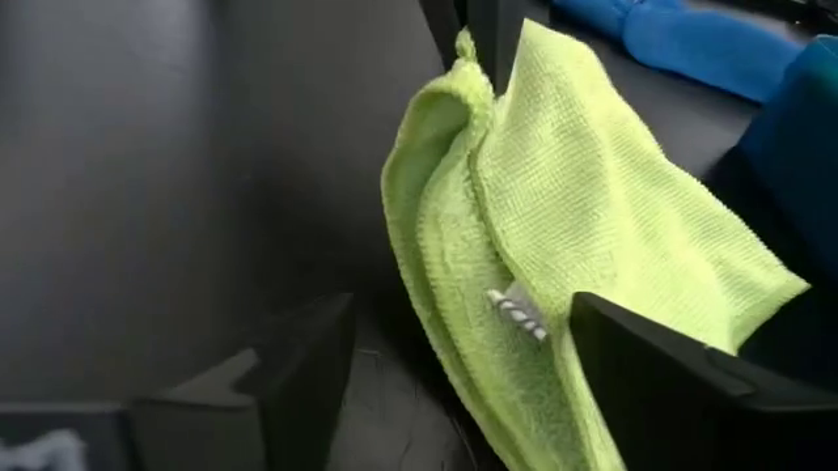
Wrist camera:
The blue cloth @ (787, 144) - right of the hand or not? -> Yes
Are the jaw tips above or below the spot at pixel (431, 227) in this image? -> Below
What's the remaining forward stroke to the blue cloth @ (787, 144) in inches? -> 5.7 inches
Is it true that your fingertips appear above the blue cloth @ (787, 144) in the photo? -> No
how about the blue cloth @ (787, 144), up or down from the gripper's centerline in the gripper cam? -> Up
